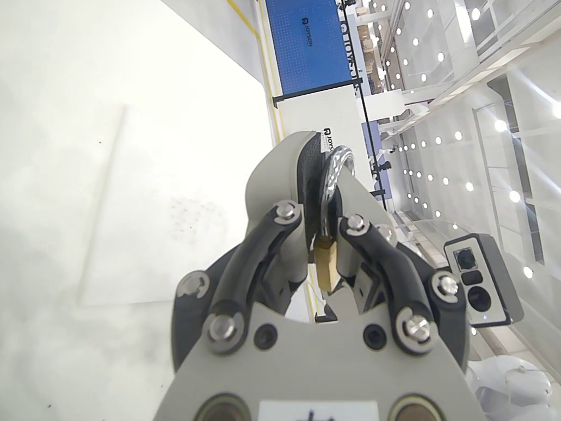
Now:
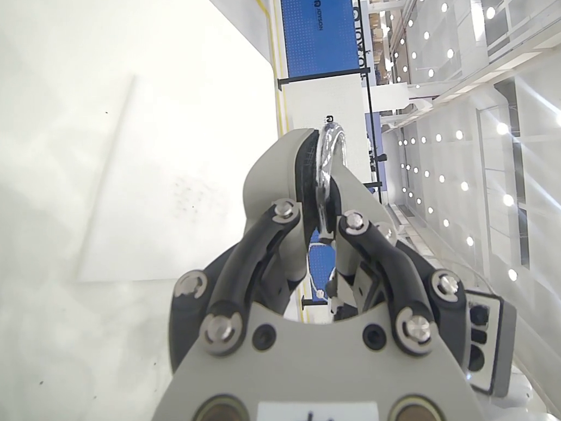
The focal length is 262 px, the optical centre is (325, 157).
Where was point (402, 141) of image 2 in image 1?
[402, 147]
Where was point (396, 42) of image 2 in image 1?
[387, 51]
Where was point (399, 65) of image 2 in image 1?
[392, 72]
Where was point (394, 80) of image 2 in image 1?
[388, 88]
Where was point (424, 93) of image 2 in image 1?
[419, 98]
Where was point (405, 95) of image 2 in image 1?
[400, 101]
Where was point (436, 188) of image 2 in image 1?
[441, 191]
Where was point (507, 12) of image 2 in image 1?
[492, 11]
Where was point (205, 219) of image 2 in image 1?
[204, 239]
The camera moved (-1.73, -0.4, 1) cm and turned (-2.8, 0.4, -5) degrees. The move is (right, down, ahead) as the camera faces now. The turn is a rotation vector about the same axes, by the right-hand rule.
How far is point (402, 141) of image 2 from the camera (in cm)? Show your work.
In image 1: (402, 147)
Lens distortion: small
Without the rotation = (402, 147) rotated by (2.8, -0.4, 5) degrees = (401, 141)
Disparity in x = 401 - 402 = -1 px, too small to triangulate
Estimated depth ≈ 798.2 cm
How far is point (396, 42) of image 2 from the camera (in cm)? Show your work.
In image 1: (387, 51)
Lens distortion: small
Without the rotation = (387, 51) rotated by (2.8, -0.4, 5) degrees = (396, 42)
Disparity in x = 396 - 396 = 0 px, too small to triangulate
Estimated depth ≈ 737.4 cm
